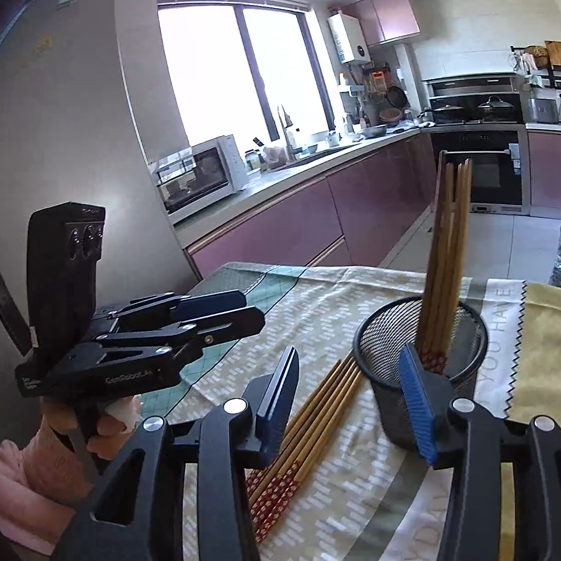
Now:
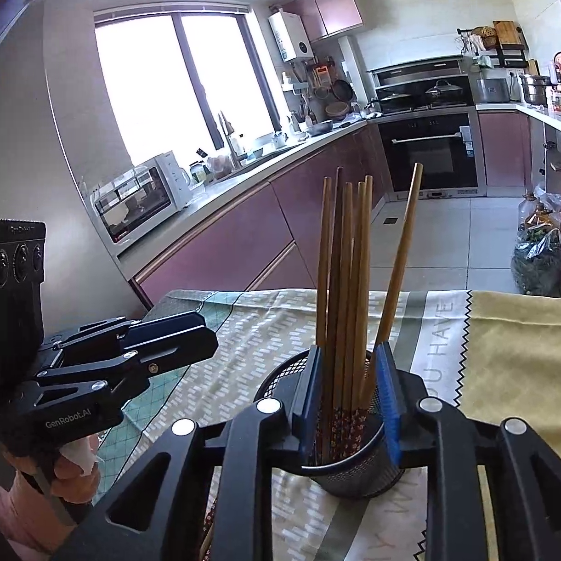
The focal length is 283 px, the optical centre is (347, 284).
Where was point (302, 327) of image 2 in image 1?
[370, 300]
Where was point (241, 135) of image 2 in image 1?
[297, 129]
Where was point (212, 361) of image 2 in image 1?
[276, 325]
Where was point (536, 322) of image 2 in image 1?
out of view
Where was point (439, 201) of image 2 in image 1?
[483, 215]
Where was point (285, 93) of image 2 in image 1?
[341, 93]
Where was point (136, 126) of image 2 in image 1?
[194, 108]
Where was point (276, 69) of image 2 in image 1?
[333, 69]
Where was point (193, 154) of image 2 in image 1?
[249, 142]
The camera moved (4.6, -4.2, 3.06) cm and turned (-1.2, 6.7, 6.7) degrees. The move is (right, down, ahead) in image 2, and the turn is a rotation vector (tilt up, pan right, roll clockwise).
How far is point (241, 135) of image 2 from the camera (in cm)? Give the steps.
In image 1: (297, 129)
Lens distortion: too large to triangulate
Estimated depth ~ 155.8 cm
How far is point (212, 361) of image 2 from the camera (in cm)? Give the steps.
In image 1: (276, 325)
Lens distortion: too large to triangulate
Estimated depth ~ 34.2 cm
